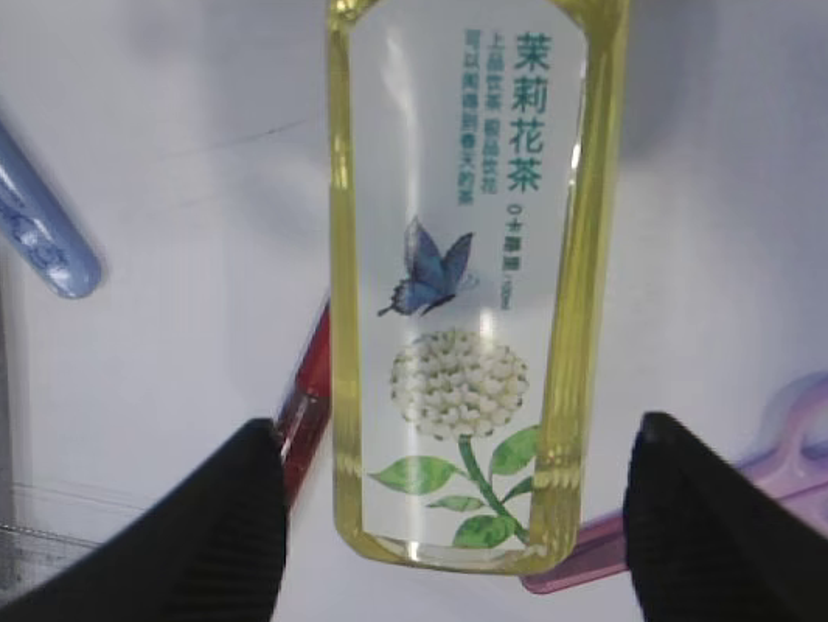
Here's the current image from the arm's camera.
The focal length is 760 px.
Operator: Need the left-right offset of the yellow bottle at [477, 42] wrt the fingertips. Use a full sentence.
Robot: The off-center distance of the yellow bottle at [477, 42] from the gripper centerline is 0.6 centimetres to the right.
Operator: Report fingertip-to-scissors at [808, 476] range. Use a full sentence.
Robot: The scissors at [808, 476] lie roughly 14.4 centimetres from the fingertips.
Operator: How far ahead of the fingertips is the yellow bottle at [477, 42], measured along the gripper's pointing direction? Use a full sentence.
Robot: Along the gripper's pointing direction, the yellow bottle at [477, 42] lies ahead of the fingertips by 3.9 centimetres.
